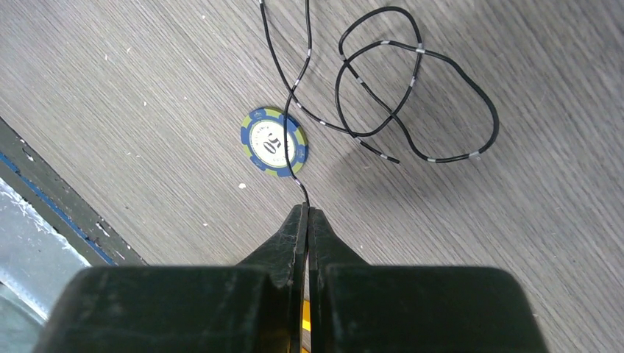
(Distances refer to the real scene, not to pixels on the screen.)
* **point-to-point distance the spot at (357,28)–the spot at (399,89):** 30mm
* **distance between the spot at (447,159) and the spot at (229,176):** 129mm
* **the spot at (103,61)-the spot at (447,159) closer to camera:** the spot at (447,159)
